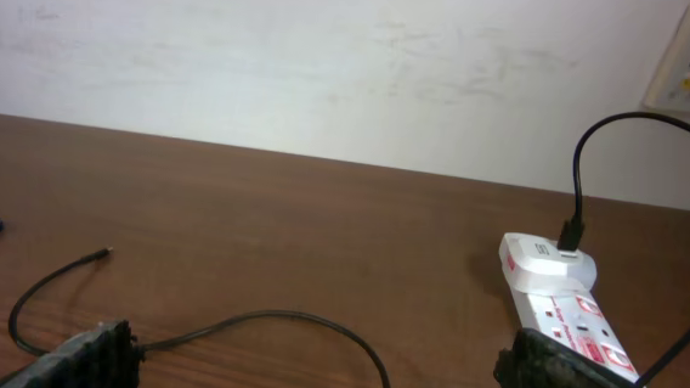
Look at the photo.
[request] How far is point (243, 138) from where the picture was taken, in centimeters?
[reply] 63.8cm
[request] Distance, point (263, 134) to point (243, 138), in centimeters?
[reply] 3.4cm
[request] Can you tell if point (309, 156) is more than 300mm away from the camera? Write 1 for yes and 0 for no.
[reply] 1
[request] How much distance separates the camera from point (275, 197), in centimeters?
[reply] 51.2cm
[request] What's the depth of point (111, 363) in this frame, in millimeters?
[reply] 82mm
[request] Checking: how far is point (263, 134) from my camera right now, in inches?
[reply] 24.9in
